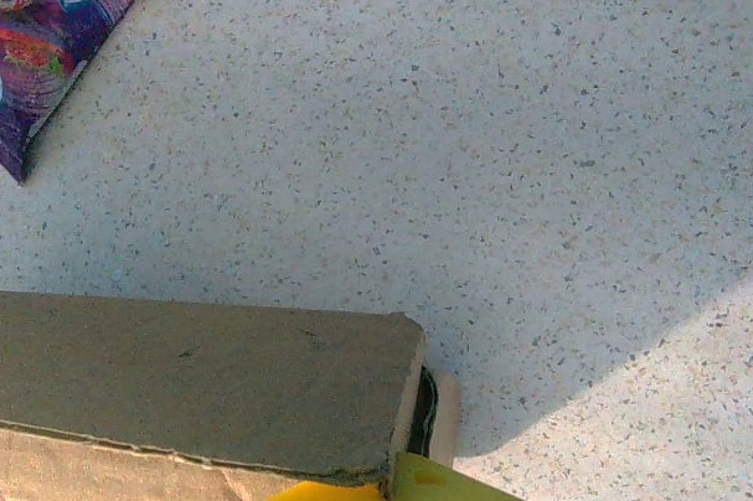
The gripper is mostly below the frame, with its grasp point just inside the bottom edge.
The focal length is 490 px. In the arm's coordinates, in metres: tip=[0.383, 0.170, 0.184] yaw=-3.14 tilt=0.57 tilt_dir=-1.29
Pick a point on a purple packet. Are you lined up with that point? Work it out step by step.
Purple packet: pixel (46, 48)
Going straight down, the gripper lands at: (443, 391)
Offset right in the image ≈ -0.233 m
Offset up in the image ≈ 0.204 m
Image right, in the arm's axes = (cos(yaw), sin(yaw)) = (cos(-3.14), sin(-3.14)) = (-1.000, -0.002)
Image up, in the arm's axes = (-sin(yaw), cos(yaw)) = (0.002, -1.000)
Move = offset right × image right + offset up × image up = -0.233 × (-1.000, -0.002) + 0.204 × (0.002, -1.000) = (0.233, -0.204) m
Target = tip + move = (0.383, 0.170) + (0.233, -0.204) = (0.616, -0.034) m
Length of the move = √(0.233² + (-0.204)²) = 0.310 m
Lined up (within 0.02 m)? 0.310 ≥ 0.02, so no
